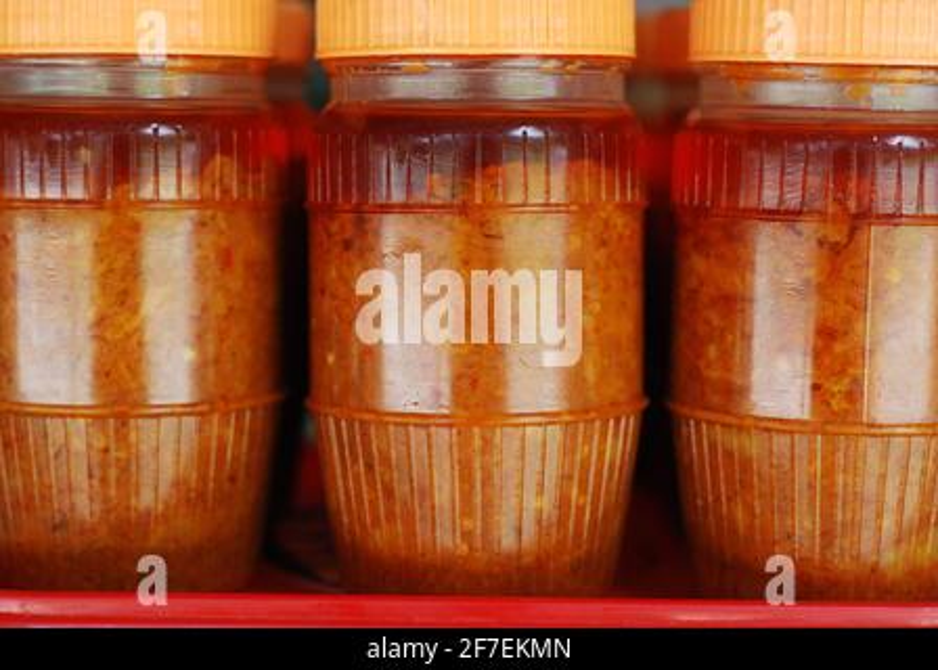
Estimate how far from the lens the glass jar shoulder at [474, 155] is.
a) 32.7 cm b) 56.9 cm c) 99.1 cm d) 18.8 cm
b)

How far does the jar neck at [480, 82] lie from the point of view of this shot?
a) 57.5 cm b) 35.2 cm
a)

How much distance separates the camera from the point at [511, 114]?
a) 116.6 cm b) 57.2 cm
b)

What's the spatial distance between the jar neck at [480, 82] and the point at [511, 114]?
1.1 cm

Say the depth of the point at [825, 474].
a) 94.5 cm b) 155.1 cm c) 57.6 cm
c)

